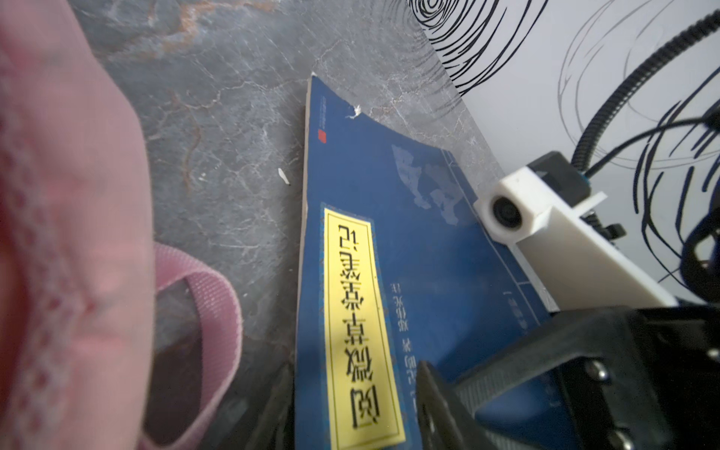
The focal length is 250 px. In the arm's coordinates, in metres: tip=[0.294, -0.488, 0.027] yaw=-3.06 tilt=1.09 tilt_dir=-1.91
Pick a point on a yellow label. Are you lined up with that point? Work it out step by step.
Yellow label: pixel (366, 419)
Going straight down, the gripper lands at: (351, 374)
Error right in the picture ≈ 0.005 m
Error up in the picture ≈ -0.013 m
Picture right, in the arm's axes = (cos(yaw), sin(yaw)) = (cos(-3.06), sin(-3.06)) = (-0.997, -0.082)
Picture up, in the arm's axes = (-sin(yaw), cos(yaw)) = (0.082, -0.997)
Move = error right × picture right + error up × picture up = 0.005 × (-0.997, -0.082) + (-0.013) × (0.082, -0.997) = (-0.006, 0.013) m
Goal = tip + move = (0.294, -0.488) + (-0.006, 0.013) = (0.288, -0.475) m
Distance to move = √((-0.006)² + 0.013²) = 0.014 m
Lined up (within 0.02 m)? 0.014 < 0.02, so yes
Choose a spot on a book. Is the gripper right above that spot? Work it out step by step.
Book: pixel (413, 291)
Going straight down, the gripper lands at: (351, 374)
Error right in the picture ≈ 0.038 m
Error up in the picture ≈ 0.035 m
Picture right, in the arm's axes = (cos(yaw), sin(yaw)) = (cos(-3.06), sin(-3.06)) = (-0.997, -0.082)
Picture up, in the arm's axes = (-sin(yaw), cos(yaw)) = (0.082, -0.997)
Move = error right × picture right + error up × picture up = 0.038 × (-0.997, -0.082) + 0.035 × (0.082, -0.997) = (-0.035, -0.038) m
Goal = tip + move = (0.294, -0.488) + (-0.035, -0.038) = (0.259, -0.526) m
Distance to move = √((-0.035)² + (-0.038)²) = 0.052 m
Lined up (within 0.02 m)? 0.052 ≥ 0.02, so no
